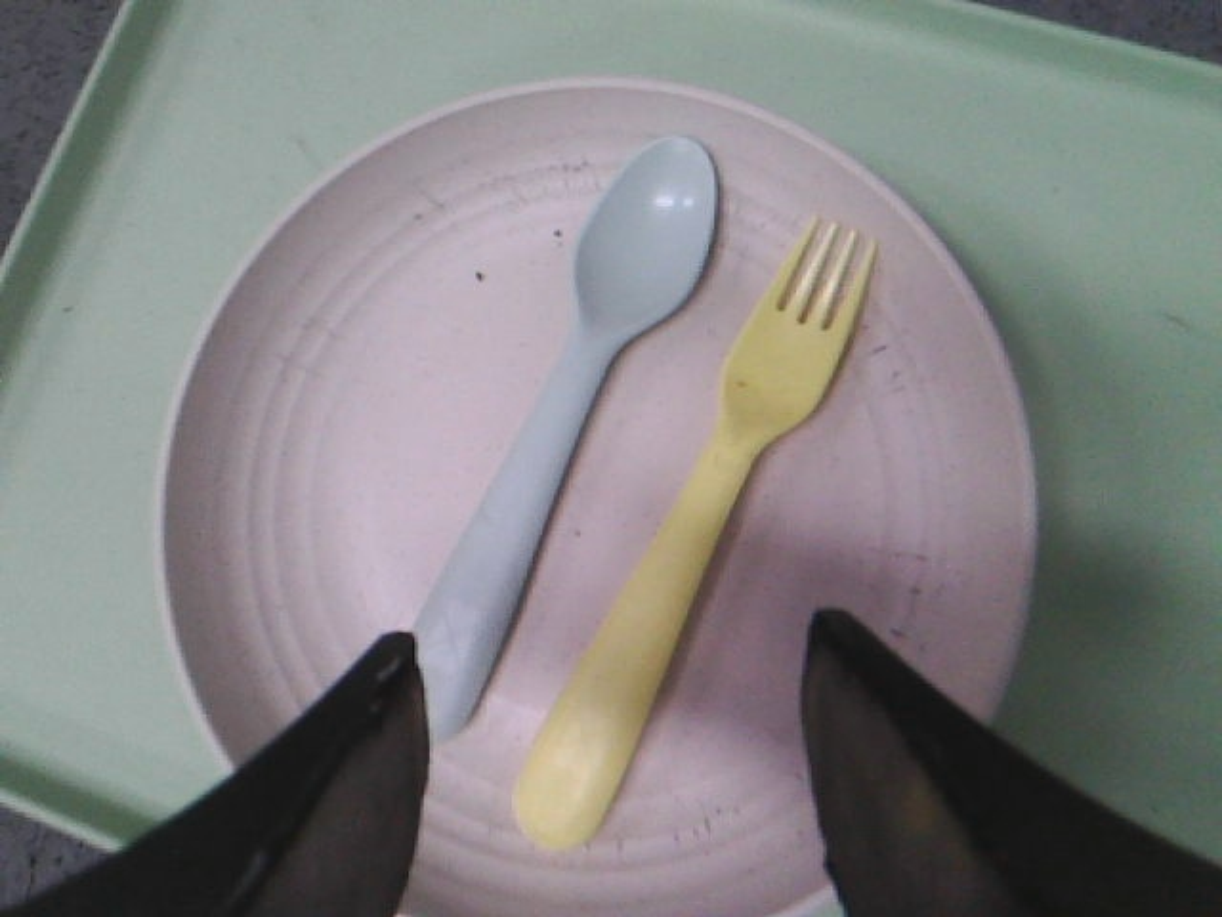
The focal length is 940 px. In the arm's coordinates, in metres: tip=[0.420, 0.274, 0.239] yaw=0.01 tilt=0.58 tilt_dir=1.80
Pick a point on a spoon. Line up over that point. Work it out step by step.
Spoon: pixel (554, 438)
Going straight down, the gripper lands at: (692, 663)
Offset right in the picture ≈ -0.030 m
Offset up in the picture ≈ 0.053 m
Picture right, in the arm's axes = (cos(yaw), sin(yaw)) = (cos(0.01), sin(0.01)) = (1.000, 0.010)
Picture up, in the arm's axes = (-sin(yaw), cos(yaw)) = (-0.010, 1.000)
Move = offset right × picture right + offset up × picture up = -0.030 × (1.000, 0.010) + 0.053 × (-0.010, 1.000) = (-0.031, 0.053) m
New position = tip + move = (0.420, 0.274) + (-0.031, 0.053) = (0.389, 0.327) m
Distance to move = √((-0.031)² + 0.053²) = 0.061 m
Lined up already (within 0.02 m)? 0.061 ≥ 0.02, so no
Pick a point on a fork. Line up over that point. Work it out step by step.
Fork: pixel (686, 574)
Going straight down, the gripper lands at: (692, 663)
Offset right in the picture ≈ 0.000 m
Offset up in the picture ≈ 0.021 m
Picture right, in the arm's axes = (cos(yaw), sin(yaw)) = (cos(0.01), sin(0.01)) = (1.000, 0.010)
Picture up, in the arm's axes = (-sin(yaw), cos(yaw)) = (-0.010, 1.000)
Move = offset right × picture right + offset up × picture up = 0.000 × (1.000, 0.010) + 0.021 × (-0.010, 1.000) = (0.000, 0.021) m
New position = tip + move = (0.420, 0.274) + (0.000, 0.021) = (0.420, 0.295) m
Distance to move = √(0.000² + 0.021²) = 0.021 m
Lined up already (within 0.02 m)? 0.021 ≥ 0.02, so no
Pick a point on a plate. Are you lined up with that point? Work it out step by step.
Plate: pixel (306, 478)
Going straight down, the gripper lands at: (692, 663)
Offset right in the picture ≈ -0.094 m
Offset up in the picture ≈ 0.047 m
Picture right, in the arm's axes = (cos(yaw), sin(yaw)) = (cos(0.01), sin(0.01)) = (1.000, 0.010)
Picture up, in the arm's axes = (-sin(yaw), cos(yaw)) = (-0.010, 1.000)
Move = offset right × picture right + offset up × picture up = -0.094 × (1.000, 0.010) + 0.047 × (-0.010, 1.000) = (-0.094, 0.046) m
New position = tip + move = (0.420, 0.274) + (-0.094, 0.046) = (0.326, 0.320) m
Distance to move = √((-0.094)² + 0.046²) = 0.105 m
Lined up (within 0.02 m)? 0.105 ≥ 0.02, so no
